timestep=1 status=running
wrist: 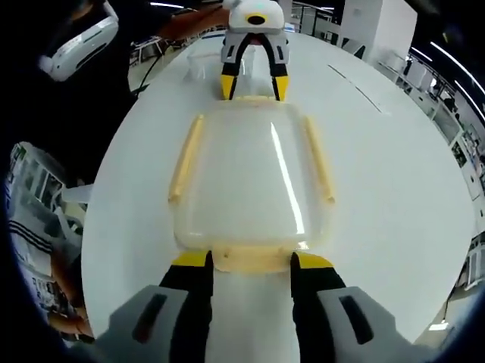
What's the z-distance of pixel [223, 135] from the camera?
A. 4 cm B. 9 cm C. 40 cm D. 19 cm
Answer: D. 19 cm
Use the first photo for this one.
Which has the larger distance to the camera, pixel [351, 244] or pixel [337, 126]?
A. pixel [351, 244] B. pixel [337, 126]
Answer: B. pixel [337, 126]
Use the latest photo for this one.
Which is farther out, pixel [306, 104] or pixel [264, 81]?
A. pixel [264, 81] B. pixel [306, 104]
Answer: A. pixel [264, 81]
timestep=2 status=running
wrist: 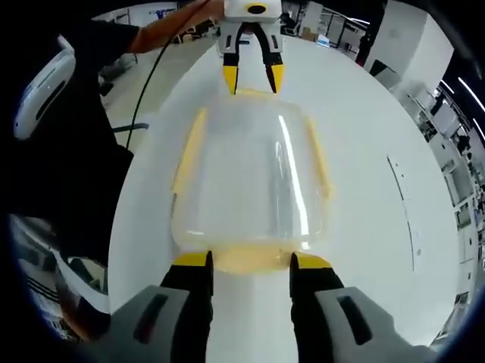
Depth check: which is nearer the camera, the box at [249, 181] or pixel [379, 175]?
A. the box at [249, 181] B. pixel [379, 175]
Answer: A. the box at [249, 181]
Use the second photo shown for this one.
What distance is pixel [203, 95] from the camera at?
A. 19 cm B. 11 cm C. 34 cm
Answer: C. 34 cm
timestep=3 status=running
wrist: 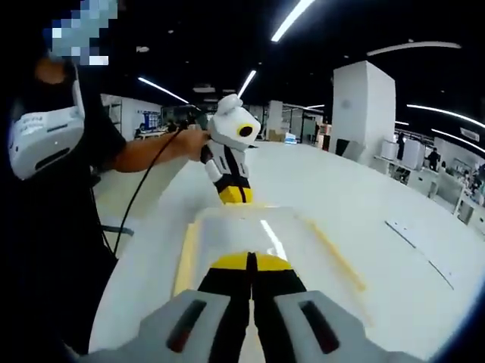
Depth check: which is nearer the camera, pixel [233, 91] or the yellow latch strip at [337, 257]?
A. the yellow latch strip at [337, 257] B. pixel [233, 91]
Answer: A. the yellow latch strip at [337, 257]
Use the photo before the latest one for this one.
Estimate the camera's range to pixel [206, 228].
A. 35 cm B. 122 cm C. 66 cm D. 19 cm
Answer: D. 19 cm
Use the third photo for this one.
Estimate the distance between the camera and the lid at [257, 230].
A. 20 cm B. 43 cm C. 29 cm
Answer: C. 29 cm
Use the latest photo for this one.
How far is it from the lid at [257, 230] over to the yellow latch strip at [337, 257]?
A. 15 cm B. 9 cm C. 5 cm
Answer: A. 15 cm
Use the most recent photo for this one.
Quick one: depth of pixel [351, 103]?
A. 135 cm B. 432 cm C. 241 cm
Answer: C. 241 cm
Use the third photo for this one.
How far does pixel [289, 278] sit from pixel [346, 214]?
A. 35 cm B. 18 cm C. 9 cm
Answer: A. 35 cm
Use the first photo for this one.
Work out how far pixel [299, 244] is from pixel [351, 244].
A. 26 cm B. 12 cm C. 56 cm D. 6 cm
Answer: D. 6 cm
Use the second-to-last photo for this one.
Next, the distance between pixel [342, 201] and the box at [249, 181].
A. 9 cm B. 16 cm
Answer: B. 16 cm
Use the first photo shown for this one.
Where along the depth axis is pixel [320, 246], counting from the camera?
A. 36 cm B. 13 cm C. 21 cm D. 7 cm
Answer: B. 13 cm
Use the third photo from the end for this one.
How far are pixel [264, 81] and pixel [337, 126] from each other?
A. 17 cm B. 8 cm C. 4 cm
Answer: A. 17 cm
